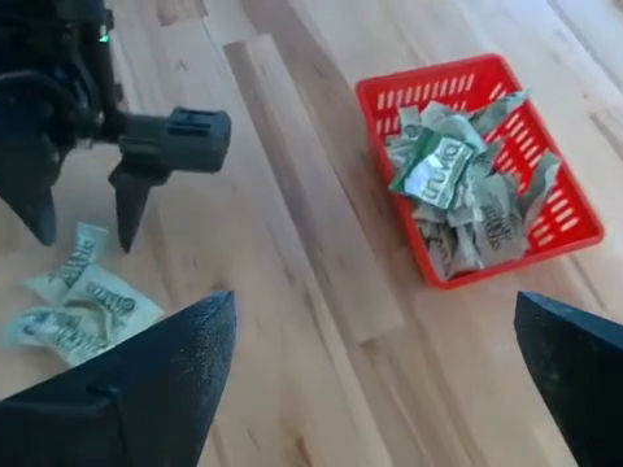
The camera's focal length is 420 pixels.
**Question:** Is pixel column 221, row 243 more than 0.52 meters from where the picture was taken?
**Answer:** no

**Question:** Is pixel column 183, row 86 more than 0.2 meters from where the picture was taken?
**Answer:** yes

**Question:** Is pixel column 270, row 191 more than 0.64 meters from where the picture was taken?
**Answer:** no

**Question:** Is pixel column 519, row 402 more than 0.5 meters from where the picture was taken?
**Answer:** no

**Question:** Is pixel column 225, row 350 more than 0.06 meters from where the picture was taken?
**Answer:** yes

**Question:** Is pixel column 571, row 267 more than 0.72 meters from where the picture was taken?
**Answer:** no

